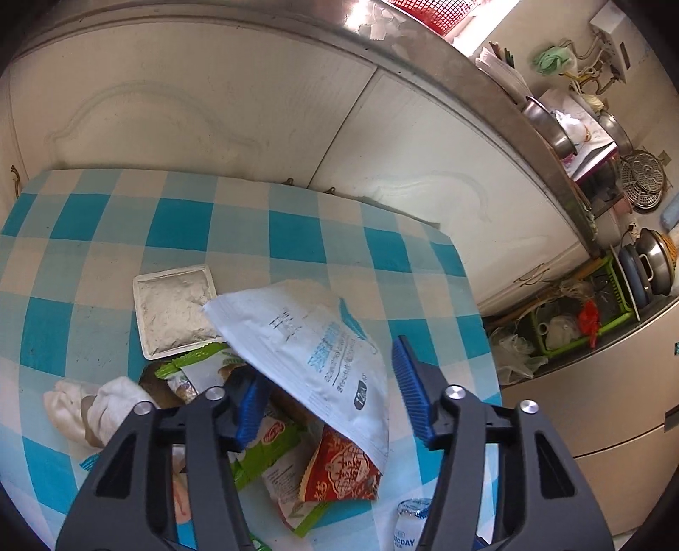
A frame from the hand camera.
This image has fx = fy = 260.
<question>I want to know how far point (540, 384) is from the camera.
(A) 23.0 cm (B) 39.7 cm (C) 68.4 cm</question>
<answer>(C) 68.4 cm</answer>
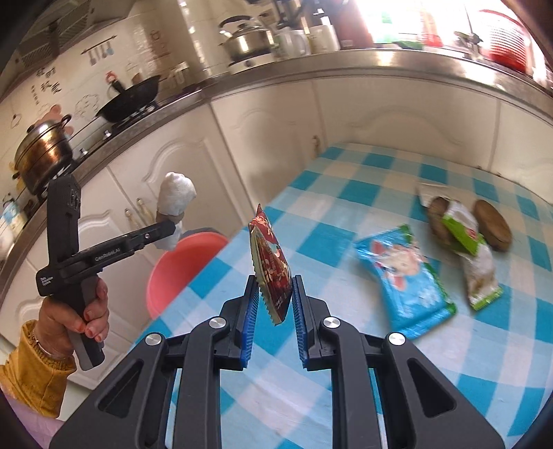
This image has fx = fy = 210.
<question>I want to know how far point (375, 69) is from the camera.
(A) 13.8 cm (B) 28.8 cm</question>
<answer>(B) 28.8 cm</answer>
